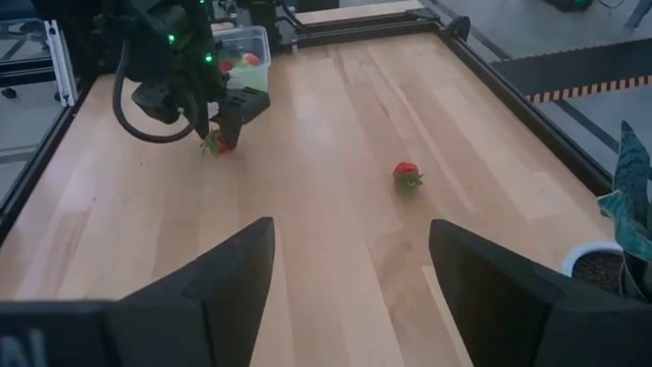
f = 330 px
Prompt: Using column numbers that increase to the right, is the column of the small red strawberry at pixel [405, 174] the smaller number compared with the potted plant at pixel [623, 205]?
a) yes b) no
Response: a

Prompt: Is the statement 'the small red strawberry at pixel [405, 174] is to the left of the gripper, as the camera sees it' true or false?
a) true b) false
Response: b

